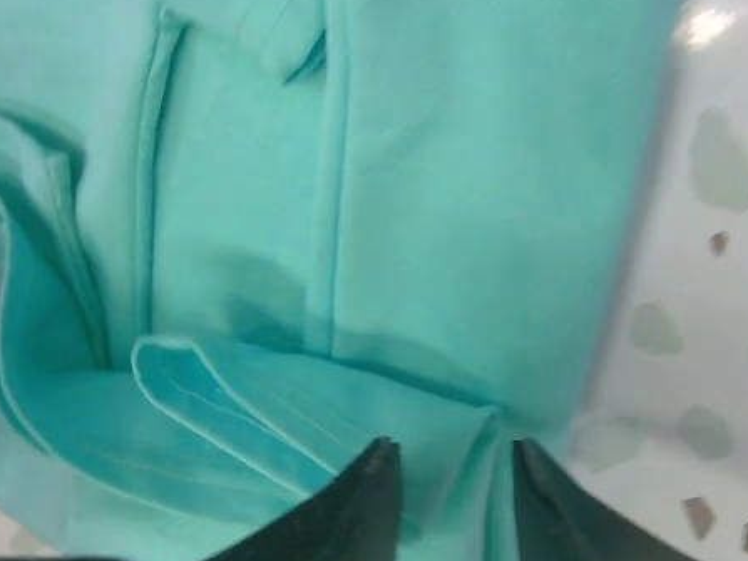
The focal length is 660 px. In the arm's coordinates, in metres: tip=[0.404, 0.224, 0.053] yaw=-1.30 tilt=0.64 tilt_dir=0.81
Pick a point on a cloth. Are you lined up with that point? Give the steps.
Cloth: pixel (255, 216)
Spot straight below the gripper: (490, 410)
Offset right in the picture ≈ -0.075 m
Offset up in the picture ≈ 0.046 m
Picture right, in the arm's axes = (cos(yaw), sin(yaw)) = (cos(-1.30), sin(-1.30)) = (0.267, -0.964)
Picture up, in the arm's axes = (-sin(yaw), cos(yaw)) = (0.964, 0.267)
Move = offset right · picture right + offset up · picture up = -0.075 · (0.267, -0.964) + 0.046 · (0.964, 0.267) = (0.024, 0.085) m
Target = tip + move = (0.404, 0.224) + (0.024, 0.085) = (0.428, 0.309) m
Distance to move = √(0.024² + 0.085²) = 0.088 m
Lined up (within 0.02 m)? 0.088 ≥ 0.02, so no
